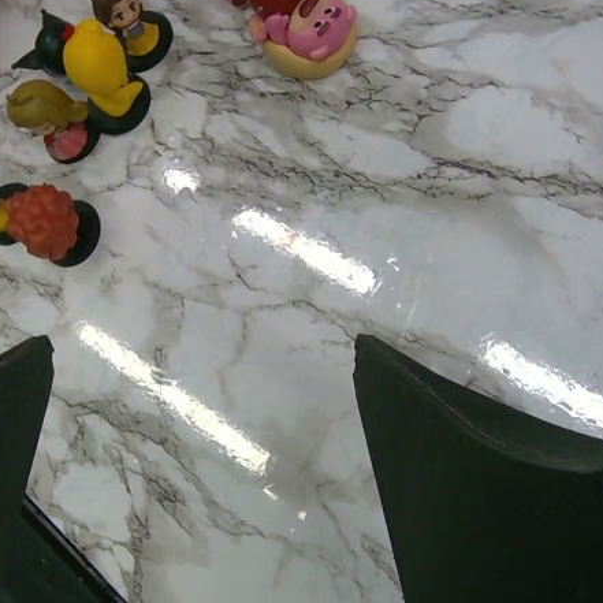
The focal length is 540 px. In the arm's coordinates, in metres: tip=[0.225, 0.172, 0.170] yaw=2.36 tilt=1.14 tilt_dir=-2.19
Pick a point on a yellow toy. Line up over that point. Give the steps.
Yellow toy: at (119, 97)
Spot straight below the gripper: (308, 379)
Error right in the picture ≈ -0.108 m
Error up in the picture ≈ 0.181 m
Picture right, in the arm's axes = (cos(yaw), sin(yaw)) = (cos(2.36), sin(2.36)) = (-0.710, 0.704)
Picture up, in the arm's axes = (-sin(yaw), cos(yaw)) = (-0.704, -0.710)
Move = error right × picture right + error up × picture up = -0.108 × (-0.710, 0.704) + 0.181 × (-0.704, -0.710) = (-0.051, -0.205) m
Target = tip + move = (0.225, 0.172) + (-0.051, -0.205) = (0.174, -0.033) m
Length of the move = √((-0.051)² + (-0.205)²) = 0.211 m
Lined up before moving (within 0.02 m)? 0.211 ≥ 0.02, so no
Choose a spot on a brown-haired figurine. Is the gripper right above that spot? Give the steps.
Brown-haired figurine: at (144, 32)
Spot straight below the gripper: (308, 379)
Error right in the picture ≈ -0.092 m
Error up in the picture ≈ 0.228 m
Picture right, in the arm's axes = (cos(yaw), sin(yaw)) = (cos(2.36), sin(2.36)) = (-0.710, 0.704)
Picture up, in the arm's axes = (-sin(yaw), cos(yaw)) = (-0.704, -0.710)
Move = error right × picture right + error up × picture up = -0.092 × (-0.710, 0.704) + 0.228 × (-0.704, -0.710) = (-0.095, -0.227) m
Target = tip + move = (0.225, 0.172) + (-0.095, -0.227) = (0.130, -0.055) m
Length of the move = √((-0.095)² + (-0.227)²) = 0.246 m
Lined up (within 0.02 m)? 0.246 ≥ 0.02, so no
